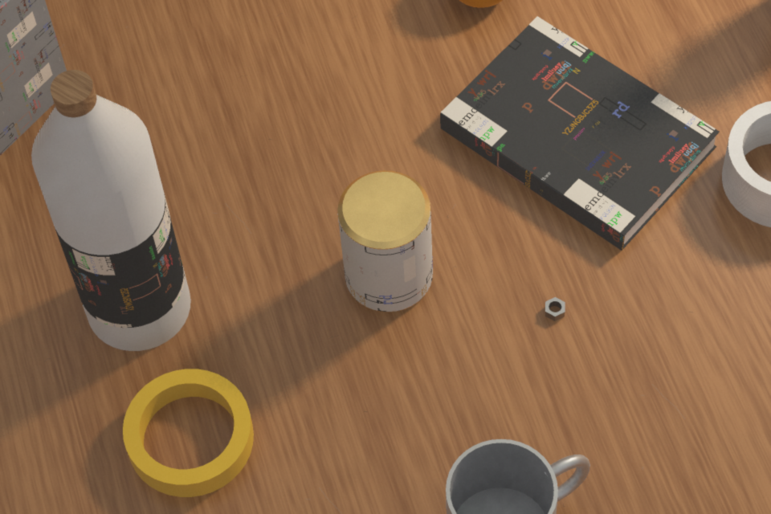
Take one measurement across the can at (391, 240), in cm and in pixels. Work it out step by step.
True size ~ 7.2 cm
Edges: (341, 245), (431, 237)
Apparent size = sqrt((431 - 341)**2 + (245 - 237)**2) = 90 px
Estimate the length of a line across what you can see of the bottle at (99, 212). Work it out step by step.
True size ~ 8.6 cm
Edges: (55, 227), (163, 191)
Apparent size = sqrt((163 - 55)**2 + (227 - 191)**2) = 114 px
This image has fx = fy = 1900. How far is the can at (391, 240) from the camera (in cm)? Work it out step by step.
Distance = focal length * true size / apparent size = 1900 * 7.2 / 90 = 152.0 cm
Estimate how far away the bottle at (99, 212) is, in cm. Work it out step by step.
Distance = focal length * true size / apparent size = 1900 * 8.6 / 114 = 143.3 cm
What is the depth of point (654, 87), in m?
1.693
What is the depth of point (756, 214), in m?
1.605
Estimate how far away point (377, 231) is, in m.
1.497
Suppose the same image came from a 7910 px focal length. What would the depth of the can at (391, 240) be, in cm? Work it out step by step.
Distance = focal length * true size / apparent size = 7910 * 7.2 / 90 = 632.8 cm
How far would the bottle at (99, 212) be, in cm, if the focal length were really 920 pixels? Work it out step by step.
Distance = focal length * true size / apparent size = 920 * 8.6 / 114 = 69.4 cm
